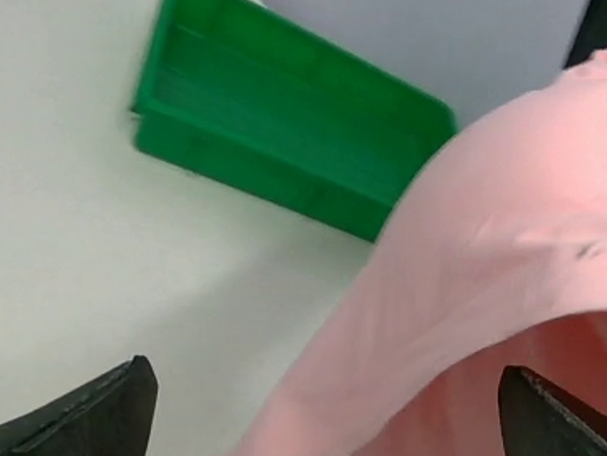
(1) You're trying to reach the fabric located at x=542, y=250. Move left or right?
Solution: Right.
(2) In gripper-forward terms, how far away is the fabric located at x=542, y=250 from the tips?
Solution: 11 millimeters.
